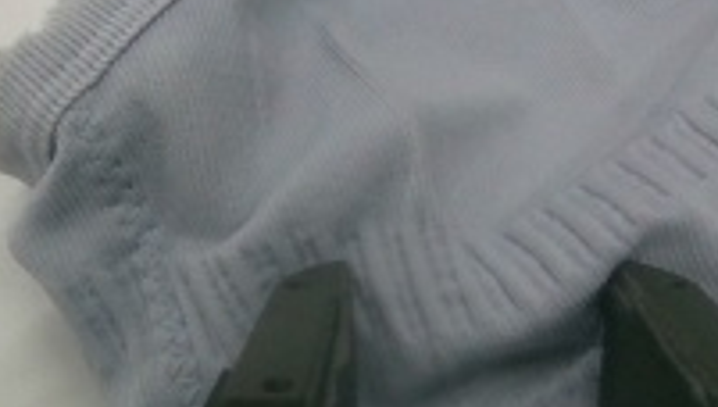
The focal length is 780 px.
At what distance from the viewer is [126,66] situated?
0.104 meters

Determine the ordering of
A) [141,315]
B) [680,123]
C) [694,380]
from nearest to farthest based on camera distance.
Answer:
[694,380], [141,315], [680,123]

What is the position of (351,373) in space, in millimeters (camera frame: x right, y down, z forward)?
(-1, 19, 86)

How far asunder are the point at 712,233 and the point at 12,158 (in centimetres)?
9.7

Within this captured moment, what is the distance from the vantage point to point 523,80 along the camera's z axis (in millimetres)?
134

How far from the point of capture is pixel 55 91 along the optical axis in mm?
102

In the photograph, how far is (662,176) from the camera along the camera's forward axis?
0.114m

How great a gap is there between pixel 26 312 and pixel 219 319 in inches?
1.95

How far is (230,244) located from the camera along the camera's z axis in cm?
10.4

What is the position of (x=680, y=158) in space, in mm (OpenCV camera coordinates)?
(49, -7, 117)

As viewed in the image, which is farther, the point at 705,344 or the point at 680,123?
the point at 680,123

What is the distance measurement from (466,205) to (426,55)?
33 mm

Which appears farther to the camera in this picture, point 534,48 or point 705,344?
point 534,48

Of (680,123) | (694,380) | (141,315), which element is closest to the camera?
(694,380)

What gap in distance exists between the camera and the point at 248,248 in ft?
0.338

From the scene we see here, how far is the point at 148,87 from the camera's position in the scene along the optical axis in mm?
104

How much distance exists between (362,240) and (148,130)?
1.24 inches

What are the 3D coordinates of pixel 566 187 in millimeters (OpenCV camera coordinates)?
(31, -2, 115)

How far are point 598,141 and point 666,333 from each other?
50mm

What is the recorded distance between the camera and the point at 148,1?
110mm

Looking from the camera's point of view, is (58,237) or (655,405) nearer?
(655,405)

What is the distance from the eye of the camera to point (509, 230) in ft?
0.359

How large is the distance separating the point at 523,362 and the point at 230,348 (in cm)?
3.9
